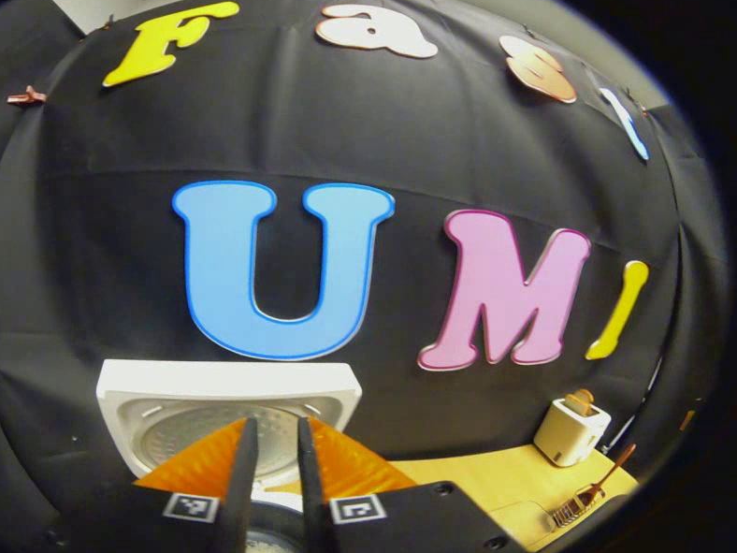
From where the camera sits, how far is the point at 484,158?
0.45 meters

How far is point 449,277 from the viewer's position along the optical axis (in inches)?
18.46

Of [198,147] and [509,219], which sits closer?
[198,147]

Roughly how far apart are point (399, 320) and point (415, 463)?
47.8 cm

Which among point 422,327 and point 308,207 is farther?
point 422,327

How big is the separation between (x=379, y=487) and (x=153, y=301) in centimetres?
49.5

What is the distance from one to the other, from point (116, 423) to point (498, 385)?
623 millimetres

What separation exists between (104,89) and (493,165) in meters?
0.78

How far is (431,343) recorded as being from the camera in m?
0.49

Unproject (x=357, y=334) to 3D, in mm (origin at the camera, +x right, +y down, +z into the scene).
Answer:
(-15, 104, 469)

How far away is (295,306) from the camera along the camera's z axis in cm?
44.5

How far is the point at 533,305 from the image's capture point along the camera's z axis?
0.49m

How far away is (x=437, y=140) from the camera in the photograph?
17.11 inches

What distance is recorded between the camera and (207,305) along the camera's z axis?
0.42 metres

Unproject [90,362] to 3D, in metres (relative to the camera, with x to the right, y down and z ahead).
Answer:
(-0.561, 0.210, 0.395)

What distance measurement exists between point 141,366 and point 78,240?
0.44 m

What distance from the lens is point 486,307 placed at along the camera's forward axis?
48.1 centimetres

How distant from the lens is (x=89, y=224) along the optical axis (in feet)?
1.17

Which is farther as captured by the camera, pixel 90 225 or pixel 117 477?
pixel 117 477

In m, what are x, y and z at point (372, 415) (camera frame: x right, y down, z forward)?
(0.024, 0.299, 0.520)

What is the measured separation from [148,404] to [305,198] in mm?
359
